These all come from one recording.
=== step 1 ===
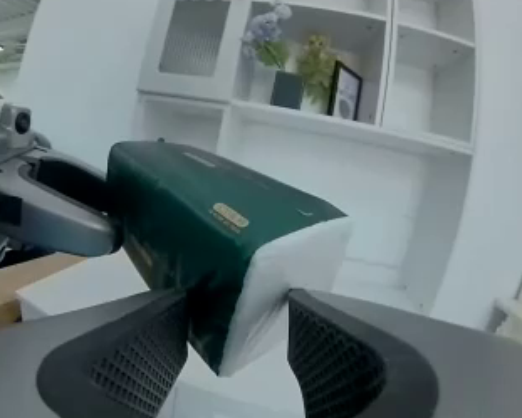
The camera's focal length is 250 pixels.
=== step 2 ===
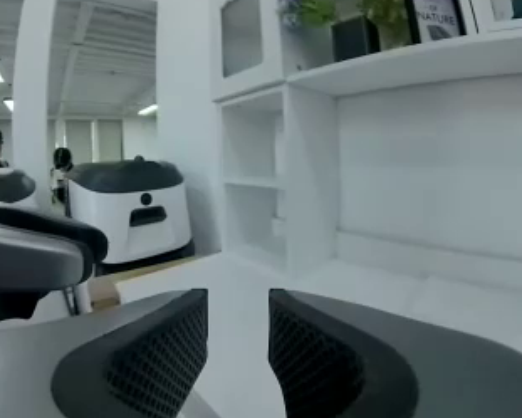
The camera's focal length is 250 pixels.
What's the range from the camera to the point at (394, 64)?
about 41.2 centimeters
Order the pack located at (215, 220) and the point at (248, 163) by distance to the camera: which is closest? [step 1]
the pack located at (215, 220)
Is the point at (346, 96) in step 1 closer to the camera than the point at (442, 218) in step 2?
no
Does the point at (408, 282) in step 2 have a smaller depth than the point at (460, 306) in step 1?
yes
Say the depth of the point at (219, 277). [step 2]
about 69.9 centimeters
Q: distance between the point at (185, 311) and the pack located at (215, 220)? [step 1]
about 4.6 centimeters
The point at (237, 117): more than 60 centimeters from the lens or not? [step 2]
yes
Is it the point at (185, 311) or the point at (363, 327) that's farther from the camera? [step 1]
the point at (185, 311)
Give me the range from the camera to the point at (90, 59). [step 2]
about 263.4 centimeters
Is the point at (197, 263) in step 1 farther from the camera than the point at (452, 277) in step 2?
no
